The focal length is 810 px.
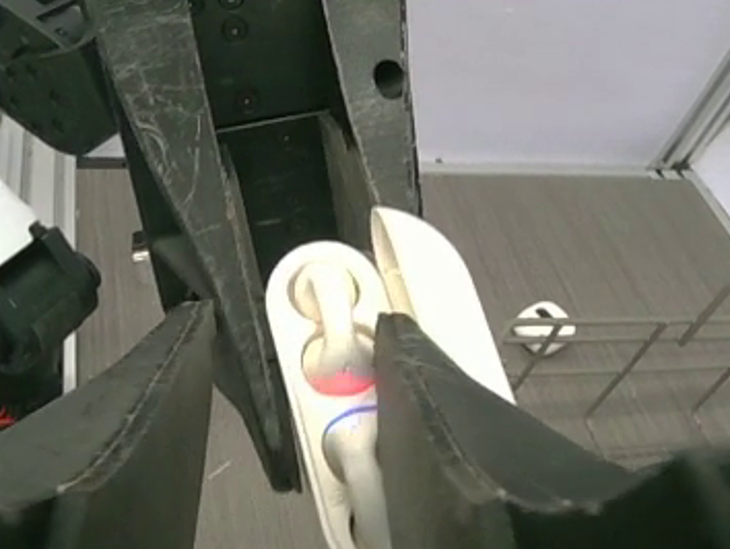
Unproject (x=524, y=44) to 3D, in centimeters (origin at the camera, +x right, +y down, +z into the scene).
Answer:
(16.6, -24.1, 84.8)

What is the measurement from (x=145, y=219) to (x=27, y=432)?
0.399 feet

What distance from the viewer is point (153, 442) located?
0.304 feet

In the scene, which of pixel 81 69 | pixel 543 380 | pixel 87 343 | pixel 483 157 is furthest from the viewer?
pixel 483 157

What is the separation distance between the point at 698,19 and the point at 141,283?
64.6 centimetres

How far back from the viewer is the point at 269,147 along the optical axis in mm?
207

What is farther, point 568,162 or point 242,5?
point 568,162

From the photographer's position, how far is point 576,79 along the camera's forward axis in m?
0.904

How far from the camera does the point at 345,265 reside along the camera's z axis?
0.159 metres

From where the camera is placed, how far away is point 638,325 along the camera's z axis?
71.3 cm

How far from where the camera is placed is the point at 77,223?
0.703m

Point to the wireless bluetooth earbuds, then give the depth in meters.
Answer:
(345, 386), 0.148 meters

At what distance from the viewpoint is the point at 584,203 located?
0.892m

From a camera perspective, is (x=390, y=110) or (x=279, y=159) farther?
(x=279, y=159)

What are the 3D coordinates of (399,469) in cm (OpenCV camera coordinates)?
(0.5, 2.7, 11.5)

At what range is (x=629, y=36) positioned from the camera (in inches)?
34.31

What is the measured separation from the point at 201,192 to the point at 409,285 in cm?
5.2

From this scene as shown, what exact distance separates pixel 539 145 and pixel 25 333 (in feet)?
2.207
